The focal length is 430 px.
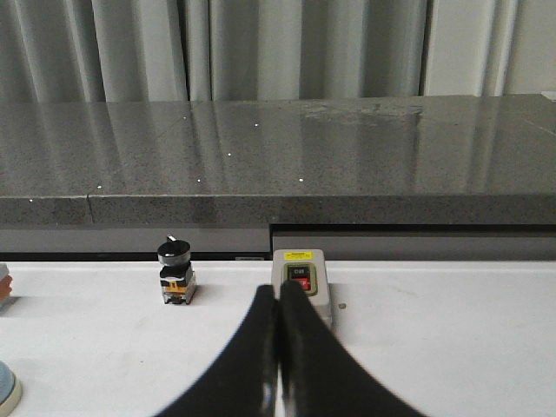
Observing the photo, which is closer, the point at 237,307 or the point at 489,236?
the point at 237,307

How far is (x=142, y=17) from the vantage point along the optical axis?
1.015 m

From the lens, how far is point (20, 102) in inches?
44.15

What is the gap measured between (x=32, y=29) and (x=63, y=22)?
79 mm

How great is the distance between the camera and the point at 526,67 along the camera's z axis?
3.359 ft

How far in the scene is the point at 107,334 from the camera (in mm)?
442

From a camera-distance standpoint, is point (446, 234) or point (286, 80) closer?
point (446, 234)

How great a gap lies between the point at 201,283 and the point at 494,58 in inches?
35.15

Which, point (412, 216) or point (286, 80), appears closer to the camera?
point (412, 216)

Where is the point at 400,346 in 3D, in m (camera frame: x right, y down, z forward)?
(0.120, 0.142, 0.413)

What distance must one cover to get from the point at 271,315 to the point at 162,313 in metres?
0.408

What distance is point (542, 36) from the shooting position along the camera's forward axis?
0.994 metres

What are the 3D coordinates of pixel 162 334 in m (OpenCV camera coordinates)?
(-0.115, 0.139, 0.440)

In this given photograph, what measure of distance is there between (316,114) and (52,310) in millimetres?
622

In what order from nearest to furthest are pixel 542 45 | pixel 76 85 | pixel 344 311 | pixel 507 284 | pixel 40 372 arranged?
pixel 40 372, pixel 344 311, pixel 507 284, pixel 542 45, pixel 76 85

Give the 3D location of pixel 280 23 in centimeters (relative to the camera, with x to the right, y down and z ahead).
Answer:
(1.2, -41.9, 103.2)

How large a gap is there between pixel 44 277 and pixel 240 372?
0.553 m

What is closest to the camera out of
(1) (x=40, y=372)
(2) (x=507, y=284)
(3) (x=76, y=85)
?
(1) (x=40, y=372)

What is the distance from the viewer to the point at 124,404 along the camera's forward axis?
364 mm

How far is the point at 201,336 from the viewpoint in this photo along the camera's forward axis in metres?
0.435

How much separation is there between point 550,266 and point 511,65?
26.33 inches

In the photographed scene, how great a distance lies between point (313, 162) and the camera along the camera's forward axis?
24.46 inches

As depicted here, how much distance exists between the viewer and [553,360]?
0.390 metres
